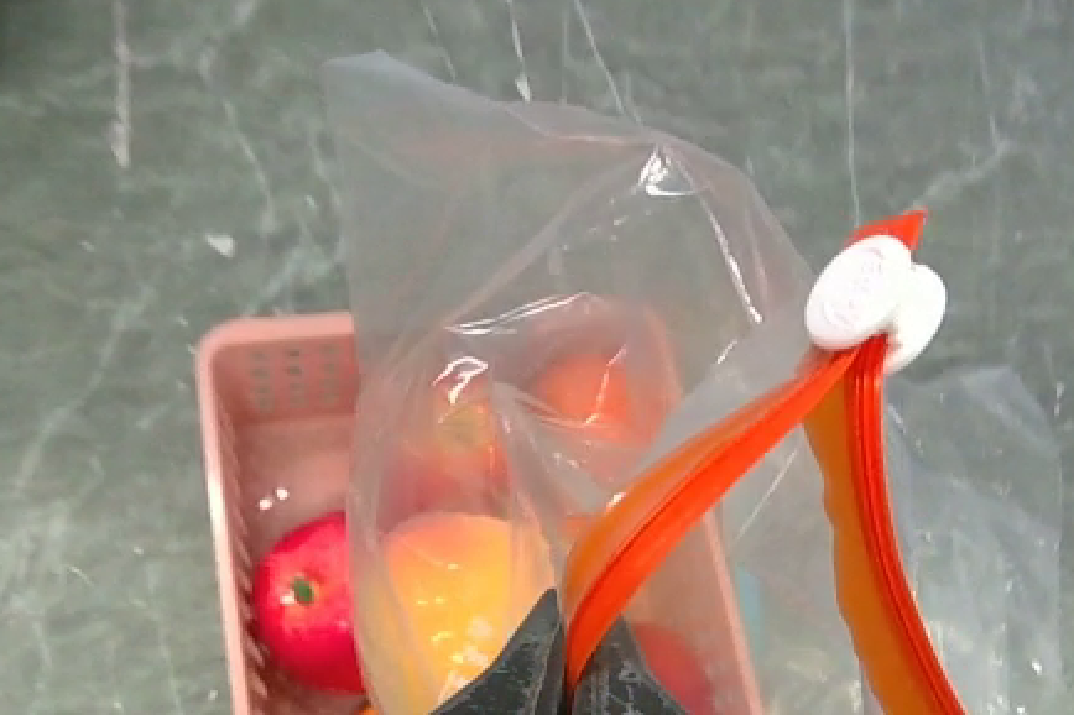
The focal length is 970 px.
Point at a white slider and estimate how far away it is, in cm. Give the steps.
Location: (869, 293)
Edge pixels: (859, 342), (905, 249)
Size in the image = sqrt((905 - 859)^2 + (342 - 249)^2) = 104 px
Actual size: about 1.3 cm
Distance from the camera = focal length * actual size / size in the image = 970 * 1.3 / 104 = 12.1 cm
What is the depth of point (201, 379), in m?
0.392
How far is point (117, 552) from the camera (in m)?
0.442
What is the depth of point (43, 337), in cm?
46.1
